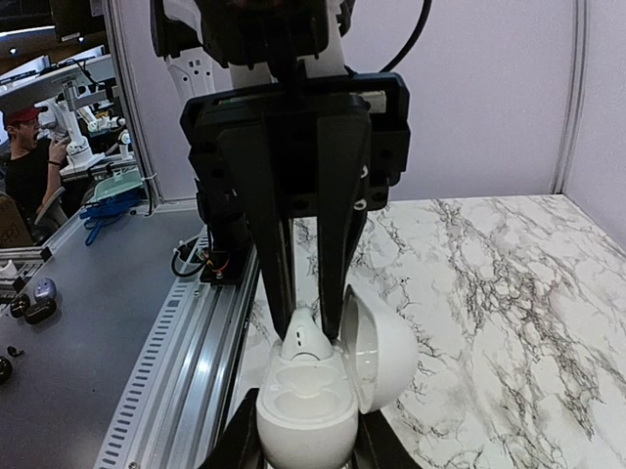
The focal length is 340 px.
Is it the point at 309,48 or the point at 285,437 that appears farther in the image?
the point at 309,48

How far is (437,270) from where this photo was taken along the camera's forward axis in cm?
48.6

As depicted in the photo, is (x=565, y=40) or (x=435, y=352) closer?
(x=435, y=352)

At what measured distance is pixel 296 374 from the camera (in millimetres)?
81

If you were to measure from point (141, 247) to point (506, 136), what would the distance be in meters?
0.825

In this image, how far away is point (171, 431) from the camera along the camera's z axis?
0.298m

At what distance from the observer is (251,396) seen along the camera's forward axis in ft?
0.284

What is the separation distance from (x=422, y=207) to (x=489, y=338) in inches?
13.39

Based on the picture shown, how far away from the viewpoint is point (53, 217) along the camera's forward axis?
1.279 m

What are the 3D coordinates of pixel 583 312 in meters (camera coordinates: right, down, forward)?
(0.405, 0.116, 0.364)

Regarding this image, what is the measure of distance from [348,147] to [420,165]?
2.132ft

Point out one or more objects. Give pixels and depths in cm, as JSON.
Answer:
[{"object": "lid", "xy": [383, 344], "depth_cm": 6.8}]

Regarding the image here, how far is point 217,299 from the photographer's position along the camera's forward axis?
478 mm

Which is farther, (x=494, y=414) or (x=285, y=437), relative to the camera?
(x=494, y=414)

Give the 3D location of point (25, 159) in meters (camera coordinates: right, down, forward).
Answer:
(-1.368, -0.355, 1.239)

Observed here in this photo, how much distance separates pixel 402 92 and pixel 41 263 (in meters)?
0.795

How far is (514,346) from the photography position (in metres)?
0.346

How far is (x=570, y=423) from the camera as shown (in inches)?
9.52
